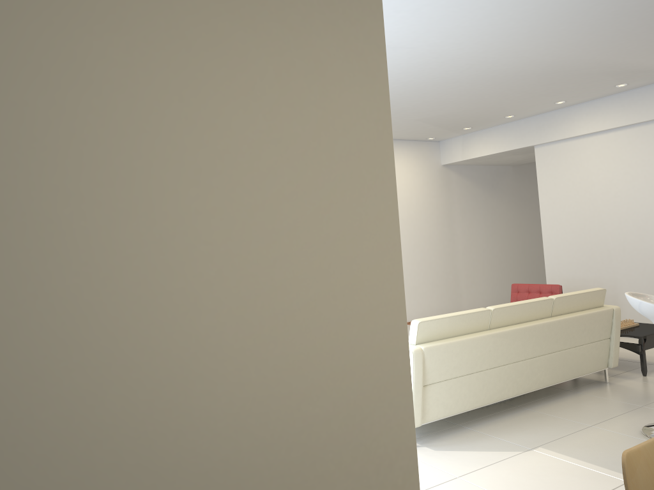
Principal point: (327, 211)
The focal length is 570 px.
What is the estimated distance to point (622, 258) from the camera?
24.4 ft

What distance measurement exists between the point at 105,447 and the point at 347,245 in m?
0.96

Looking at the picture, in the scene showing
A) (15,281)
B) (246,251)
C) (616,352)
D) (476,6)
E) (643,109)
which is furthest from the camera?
(643,109)

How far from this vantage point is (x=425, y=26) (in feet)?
14.7

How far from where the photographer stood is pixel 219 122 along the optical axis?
1.77 m

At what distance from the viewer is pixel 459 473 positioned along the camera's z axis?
3647mm

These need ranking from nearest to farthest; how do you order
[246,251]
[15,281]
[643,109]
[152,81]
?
1. [15,281]
2. [152,81]
3. [246,251]
4. [643,109]

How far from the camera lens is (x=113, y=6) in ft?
5.34

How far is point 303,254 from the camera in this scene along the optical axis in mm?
1889

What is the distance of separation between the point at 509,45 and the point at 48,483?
4.87 m

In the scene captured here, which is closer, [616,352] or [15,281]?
[15,281]

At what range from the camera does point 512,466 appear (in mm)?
3698

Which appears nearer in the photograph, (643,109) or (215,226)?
(215,226)

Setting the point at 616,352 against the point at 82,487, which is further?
the point at 616,352

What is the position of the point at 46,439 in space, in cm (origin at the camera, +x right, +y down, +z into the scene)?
(-72, 59, 145)

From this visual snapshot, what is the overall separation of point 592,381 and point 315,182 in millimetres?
4776

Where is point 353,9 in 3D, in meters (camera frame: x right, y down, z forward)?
(0.10, -0.75, 2.08)

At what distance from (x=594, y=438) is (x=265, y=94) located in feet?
12.1

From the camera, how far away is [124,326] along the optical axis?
5.16 ft

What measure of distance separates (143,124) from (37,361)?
701mm

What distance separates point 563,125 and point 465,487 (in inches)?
236

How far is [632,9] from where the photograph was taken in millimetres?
4427

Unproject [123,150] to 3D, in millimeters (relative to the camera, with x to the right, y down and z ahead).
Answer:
(-579, -175, 1610)
